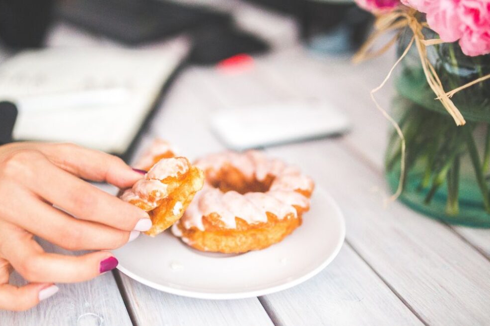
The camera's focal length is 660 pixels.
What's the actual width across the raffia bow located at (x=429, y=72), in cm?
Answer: Looks like 9.9 centimeters.
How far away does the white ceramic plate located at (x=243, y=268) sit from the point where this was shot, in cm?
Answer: Maybe 45.3 centimeters.
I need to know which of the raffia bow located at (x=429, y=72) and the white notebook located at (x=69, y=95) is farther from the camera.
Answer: The white notebook lies farther out.
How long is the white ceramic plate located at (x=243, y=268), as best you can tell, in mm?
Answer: Around 156 millimeters long.
